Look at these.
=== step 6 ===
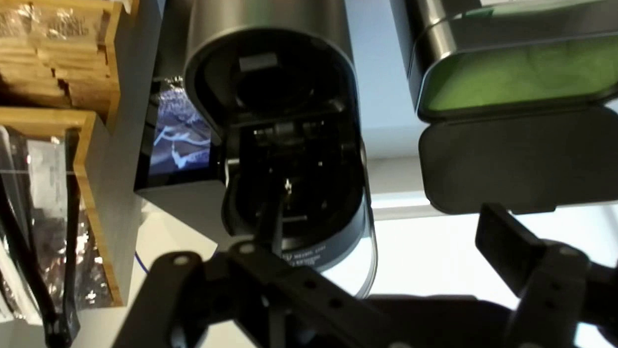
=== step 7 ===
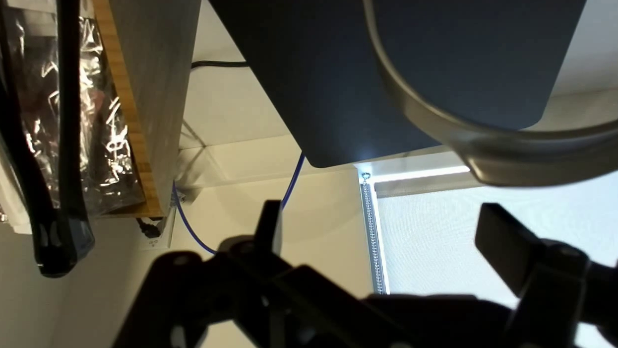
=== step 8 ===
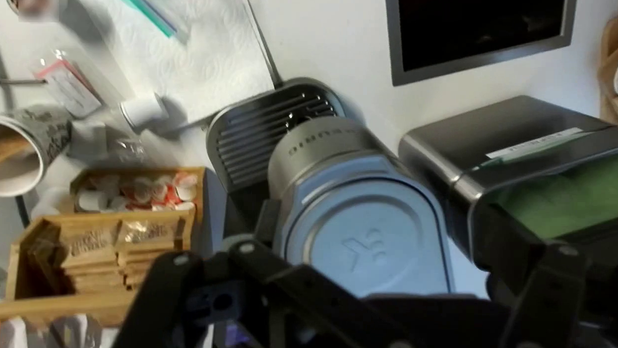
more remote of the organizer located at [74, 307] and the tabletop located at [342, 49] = the tabletop
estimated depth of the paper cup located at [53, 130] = 44.2cm
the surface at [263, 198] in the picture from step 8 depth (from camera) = 51.4cm
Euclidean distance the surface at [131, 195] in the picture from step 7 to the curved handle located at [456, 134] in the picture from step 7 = 19.4cm
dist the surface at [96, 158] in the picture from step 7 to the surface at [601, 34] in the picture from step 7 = 81.1cm
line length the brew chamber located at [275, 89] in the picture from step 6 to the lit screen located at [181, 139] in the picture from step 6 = 11.1cm
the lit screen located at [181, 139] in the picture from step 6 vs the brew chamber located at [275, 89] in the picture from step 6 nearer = the brew chamber
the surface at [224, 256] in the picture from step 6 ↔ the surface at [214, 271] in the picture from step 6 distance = 0.7cm
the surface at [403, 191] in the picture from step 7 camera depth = 83.7cm
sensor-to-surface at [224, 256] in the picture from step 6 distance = 11.8cm
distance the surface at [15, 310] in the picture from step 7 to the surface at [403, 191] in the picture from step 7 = 80.0cm
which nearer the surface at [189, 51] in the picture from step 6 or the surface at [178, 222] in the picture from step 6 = the surface at [189, 51] in the picture from step 6
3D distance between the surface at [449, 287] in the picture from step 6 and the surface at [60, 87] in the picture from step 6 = 92.1cm
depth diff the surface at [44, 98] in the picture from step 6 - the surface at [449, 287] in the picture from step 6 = -54.2cm
